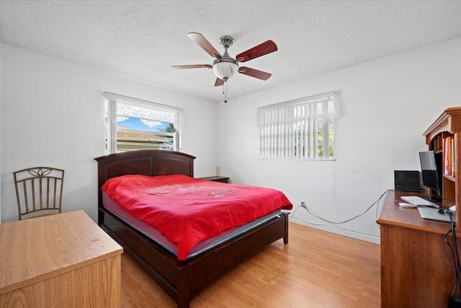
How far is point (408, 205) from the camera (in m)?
1.710
